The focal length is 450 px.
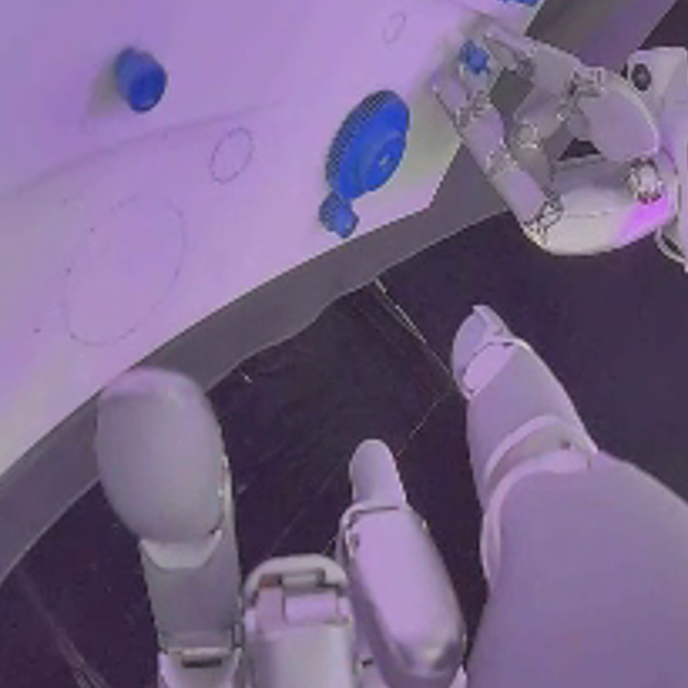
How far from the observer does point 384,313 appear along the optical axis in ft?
3.810

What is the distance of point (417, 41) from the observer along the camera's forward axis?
26.3 centimetres

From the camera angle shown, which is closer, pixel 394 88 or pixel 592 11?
pixel 394 88

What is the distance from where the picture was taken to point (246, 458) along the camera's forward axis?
0.852 m

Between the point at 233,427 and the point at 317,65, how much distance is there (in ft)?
2.319

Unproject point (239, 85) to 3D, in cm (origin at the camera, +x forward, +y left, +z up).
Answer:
(19.8, 4.9, 9.0)

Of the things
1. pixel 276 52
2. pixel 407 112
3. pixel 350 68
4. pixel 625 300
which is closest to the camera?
pixel 276 52

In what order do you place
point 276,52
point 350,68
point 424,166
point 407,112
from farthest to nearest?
point 424,166 → point 407,112 → point 350,68 → point 276,52

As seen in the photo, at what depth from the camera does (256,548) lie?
0.774 m

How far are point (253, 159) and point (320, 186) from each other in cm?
6.9

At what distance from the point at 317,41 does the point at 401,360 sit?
0.928 metres

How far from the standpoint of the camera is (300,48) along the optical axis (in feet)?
0.684

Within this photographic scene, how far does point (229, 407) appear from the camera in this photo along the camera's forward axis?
886mm

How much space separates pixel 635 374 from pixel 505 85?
0.643m

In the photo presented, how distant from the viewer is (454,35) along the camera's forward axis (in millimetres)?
281

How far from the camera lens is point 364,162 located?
0.283 m

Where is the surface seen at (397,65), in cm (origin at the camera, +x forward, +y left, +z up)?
(26.7, -2.3, 13.4)

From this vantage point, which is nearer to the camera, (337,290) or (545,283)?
(337,290)

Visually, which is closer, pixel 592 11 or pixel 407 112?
pixel 407 112

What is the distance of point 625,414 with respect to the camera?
801 mm

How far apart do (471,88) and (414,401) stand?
822mm

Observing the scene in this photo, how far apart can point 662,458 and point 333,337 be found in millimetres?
761

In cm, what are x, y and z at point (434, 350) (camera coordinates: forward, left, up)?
(106.0, -20.8, -1.0)
